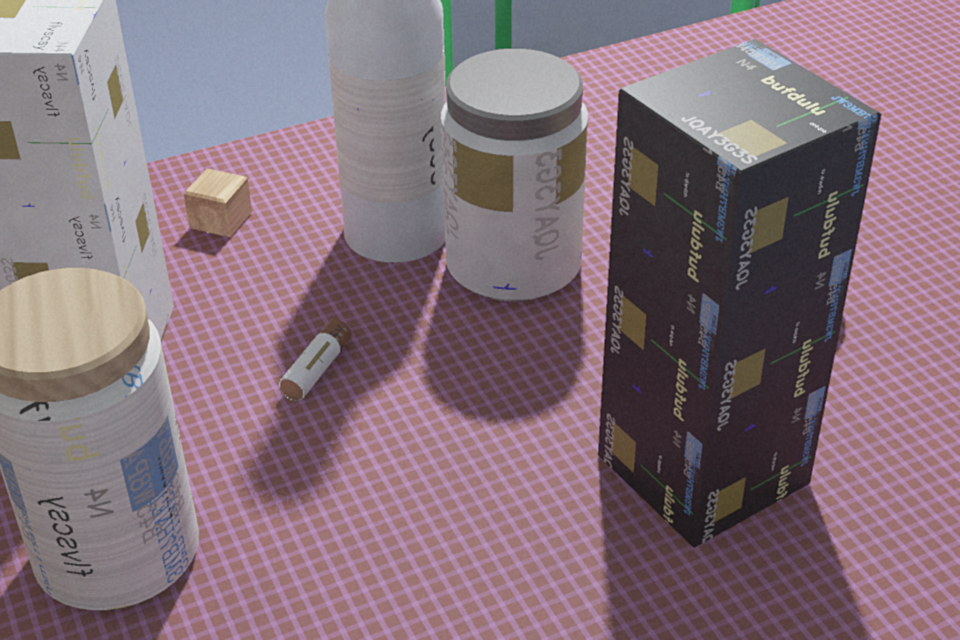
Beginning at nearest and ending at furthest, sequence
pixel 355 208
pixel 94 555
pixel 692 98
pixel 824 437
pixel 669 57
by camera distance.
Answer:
1. pixel 692 98
2. pixel 94 555
3. pixel 824 437
4. pixel 355 208
5. pixel 669 57

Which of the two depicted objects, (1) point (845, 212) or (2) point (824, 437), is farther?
(2) point (824, 437)

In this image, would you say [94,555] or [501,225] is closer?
[94,555]

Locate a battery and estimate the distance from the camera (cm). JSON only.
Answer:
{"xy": [315, 360], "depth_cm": 71.4}

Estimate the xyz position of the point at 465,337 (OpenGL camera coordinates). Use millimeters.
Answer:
(-8, -9, -747)

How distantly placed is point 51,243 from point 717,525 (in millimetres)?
328

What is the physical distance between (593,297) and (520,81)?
126mm

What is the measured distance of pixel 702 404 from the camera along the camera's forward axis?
58.4 centimetres

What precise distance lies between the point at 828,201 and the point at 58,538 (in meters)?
0.331

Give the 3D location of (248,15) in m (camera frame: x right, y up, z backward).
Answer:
(-0.396, 0.521, -2.461)

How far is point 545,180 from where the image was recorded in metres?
0.716

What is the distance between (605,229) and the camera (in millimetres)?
818

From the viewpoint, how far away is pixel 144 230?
0.709 m

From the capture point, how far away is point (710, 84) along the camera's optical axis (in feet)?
1.813

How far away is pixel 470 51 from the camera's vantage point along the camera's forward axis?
2.356 metres

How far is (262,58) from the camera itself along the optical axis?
2.347m

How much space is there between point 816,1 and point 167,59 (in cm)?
153.2

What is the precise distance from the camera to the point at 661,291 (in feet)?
1.899

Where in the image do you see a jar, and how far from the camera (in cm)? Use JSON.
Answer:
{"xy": [91, 440], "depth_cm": 54.5}
